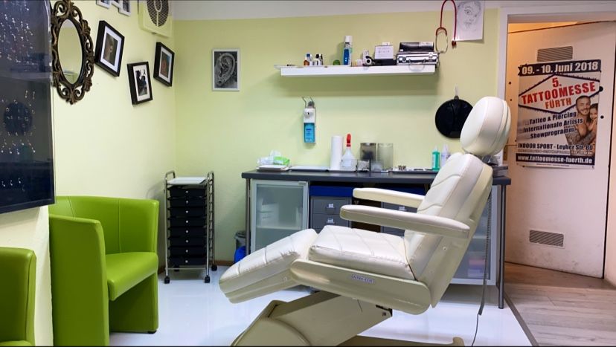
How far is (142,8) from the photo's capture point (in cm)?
337

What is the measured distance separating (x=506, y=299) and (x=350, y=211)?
200 centimetres

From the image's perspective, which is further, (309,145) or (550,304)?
(309,145)

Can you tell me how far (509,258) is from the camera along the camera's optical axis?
4125mm

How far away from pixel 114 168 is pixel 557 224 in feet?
12.5

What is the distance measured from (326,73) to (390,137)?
0.79 m

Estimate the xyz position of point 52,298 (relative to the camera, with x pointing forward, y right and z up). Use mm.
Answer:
(2135, -1296, -634)

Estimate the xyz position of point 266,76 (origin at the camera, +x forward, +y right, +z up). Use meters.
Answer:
(3.81, -0.37, 0.88)

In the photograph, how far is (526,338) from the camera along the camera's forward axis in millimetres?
2467

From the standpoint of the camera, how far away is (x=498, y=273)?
3.33 metres

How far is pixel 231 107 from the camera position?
388 centimetres

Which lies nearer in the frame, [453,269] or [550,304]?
[453,269]

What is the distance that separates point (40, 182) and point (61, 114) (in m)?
0.66

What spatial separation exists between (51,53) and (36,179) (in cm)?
82

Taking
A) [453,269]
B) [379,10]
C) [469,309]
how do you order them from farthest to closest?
[379,10] → [469,309] → [453,269]

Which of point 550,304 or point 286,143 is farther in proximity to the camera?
point 286,143

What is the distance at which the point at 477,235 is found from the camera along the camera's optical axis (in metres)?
3.14

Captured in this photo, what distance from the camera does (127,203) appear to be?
8.65 feet

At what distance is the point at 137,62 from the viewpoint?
334cm

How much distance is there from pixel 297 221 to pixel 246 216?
0.42 metres

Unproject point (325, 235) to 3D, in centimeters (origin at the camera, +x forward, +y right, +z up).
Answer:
(209, 9, -31)

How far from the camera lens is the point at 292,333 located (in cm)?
173

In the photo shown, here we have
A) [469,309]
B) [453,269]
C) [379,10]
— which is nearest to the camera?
[453,269]
